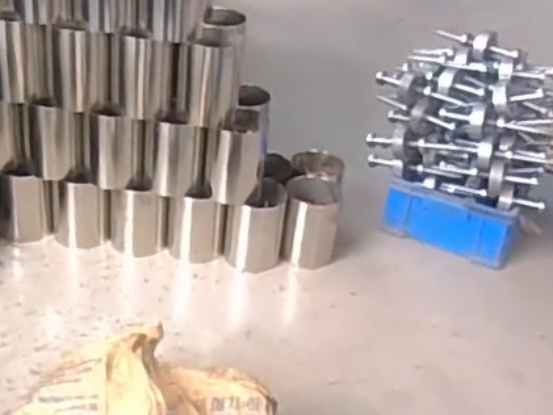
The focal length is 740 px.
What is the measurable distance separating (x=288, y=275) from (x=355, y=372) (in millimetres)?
312

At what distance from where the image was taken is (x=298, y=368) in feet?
4.255

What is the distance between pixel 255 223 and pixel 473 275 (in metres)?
0.503

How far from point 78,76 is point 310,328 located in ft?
2.081

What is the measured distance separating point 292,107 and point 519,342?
128.5cm

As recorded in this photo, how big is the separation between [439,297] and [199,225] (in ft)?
1.687

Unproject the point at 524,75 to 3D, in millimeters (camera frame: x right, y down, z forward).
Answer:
(538, -286, 1580)

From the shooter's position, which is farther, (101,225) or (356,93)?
(356,93)

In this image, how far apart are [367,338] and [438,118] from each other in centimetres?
49.8

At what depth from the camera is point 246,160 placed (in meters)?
1.426

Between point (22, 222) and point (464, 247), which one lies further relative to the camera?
point (464, 247)

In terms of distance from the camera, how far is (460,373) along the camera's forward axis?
4.394 feet

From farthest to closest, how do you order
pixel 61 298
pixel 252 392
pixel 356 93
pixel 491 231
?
pixel 356 93
pixel 491 231
pixel 61 298
pixel 252 392

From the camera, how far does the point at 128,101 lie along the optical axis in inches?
54.19

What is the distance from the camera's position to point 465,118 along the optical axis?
153.1 cm

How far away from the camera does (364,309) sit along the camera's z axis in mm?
1447

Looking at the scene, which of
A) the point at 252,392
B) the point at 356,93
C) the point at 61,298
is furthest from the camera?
the point at 356,93

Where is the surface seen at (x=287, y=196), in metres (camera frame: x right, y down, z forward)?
(0.022, -0.024, 1.524)

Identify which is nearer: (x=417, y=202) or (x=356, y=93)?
(x=417, y=202)

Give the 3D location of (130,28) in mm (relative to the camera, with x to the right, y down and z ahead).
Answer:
(-262, -322, 1311)

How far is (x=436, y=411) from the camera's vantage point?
1.246 meters

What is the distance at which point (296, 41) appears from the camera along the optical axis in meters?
2.830

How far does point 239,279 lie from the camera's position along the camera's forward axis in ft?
5.031
